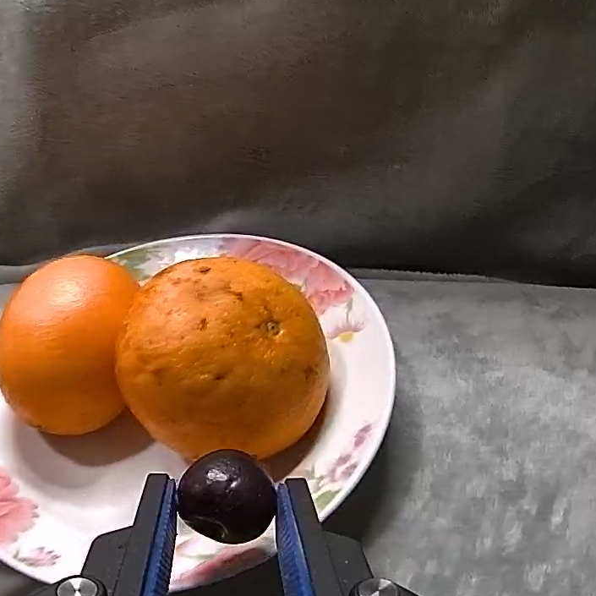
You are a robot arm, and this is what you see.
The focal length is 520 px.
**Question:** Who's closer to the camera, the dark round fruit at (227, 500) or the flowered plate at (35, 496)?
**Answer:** the dark round fruit

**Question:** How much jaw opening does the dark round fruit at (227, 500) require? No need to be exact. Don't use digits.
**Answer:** two centimetres

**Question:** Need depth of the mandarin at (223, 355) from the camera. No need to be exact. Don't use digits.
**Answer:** fifteen centimetres

